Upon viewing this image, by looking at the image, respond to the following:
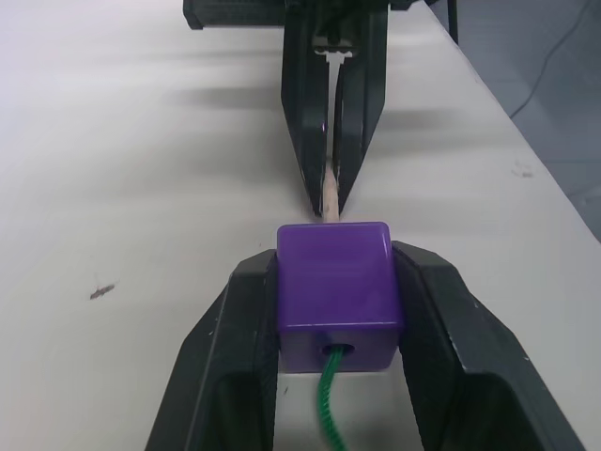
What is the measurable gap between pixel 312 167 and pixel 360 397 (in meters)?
0.07

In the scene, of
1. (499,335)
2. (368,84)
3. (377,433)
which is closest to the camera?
(499,335)

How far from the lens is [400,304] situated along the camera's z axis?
80mm

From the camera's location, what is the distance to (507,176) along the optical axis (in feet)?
0.45

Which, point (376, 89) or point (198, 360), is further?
point (376, 89)

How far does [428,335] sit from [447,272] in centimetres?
1.5

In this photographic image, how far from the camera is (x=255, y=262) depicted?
0.280 ft

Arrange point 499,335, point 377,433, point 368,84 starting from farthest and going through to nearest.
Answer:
point 368,84
point 377,433
point 499,335

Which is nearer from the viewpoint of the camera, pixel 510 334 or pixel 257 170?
pixel 510 334

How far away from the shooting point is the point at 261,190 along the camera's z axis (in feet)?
0.45

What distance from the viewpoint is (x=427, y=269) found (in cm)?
7.5

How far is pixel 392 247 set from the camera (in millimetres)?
92

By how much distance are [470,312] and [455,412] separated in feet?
0.06

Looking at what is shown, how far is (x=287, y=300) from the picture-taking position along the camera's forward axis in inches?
3.29

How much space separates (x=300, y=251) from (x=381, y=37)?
8.4 cm

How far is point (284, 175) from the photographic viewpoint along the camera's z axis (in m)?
0.14

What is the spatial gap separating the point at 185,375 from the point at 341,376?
0.05 m

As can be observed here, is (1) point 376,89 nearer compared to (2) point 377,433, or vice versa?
(2) point 377,433

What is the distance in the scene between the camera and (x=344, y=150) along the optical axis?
0.12 metres

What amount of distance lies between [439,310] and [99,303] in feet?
0.32

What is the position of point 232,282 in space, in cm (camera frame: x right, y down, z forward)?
(-1.4, 1.2, 7.6)

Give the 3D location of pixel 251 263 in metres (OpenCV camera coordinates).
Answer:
(-0.012, 0.009, 0.086)

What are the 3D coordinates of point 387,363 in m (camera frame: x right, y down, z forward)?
(0.022, 0.035, 0.093)
